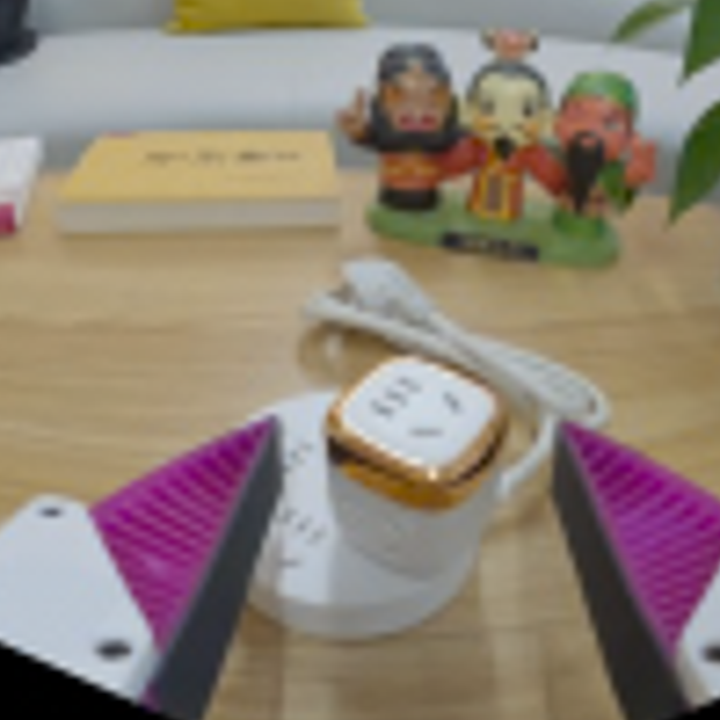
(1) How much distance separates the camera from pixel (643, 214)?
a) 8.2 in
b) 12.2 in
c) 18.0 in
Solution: c
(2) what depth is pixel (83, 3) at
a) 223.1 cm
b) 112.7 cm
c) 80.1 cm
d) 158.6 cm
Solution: b
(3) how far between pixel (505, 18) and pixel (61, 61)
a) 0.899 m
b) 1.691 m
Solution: a
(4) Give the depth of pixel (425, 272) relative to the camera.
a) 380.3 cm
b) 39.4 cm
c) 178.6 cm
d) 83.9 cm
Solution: b
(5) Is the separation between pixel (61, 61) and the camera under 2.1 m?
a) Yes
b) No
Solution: a
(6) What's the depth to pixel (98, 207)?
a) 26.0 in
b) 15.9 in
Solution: b
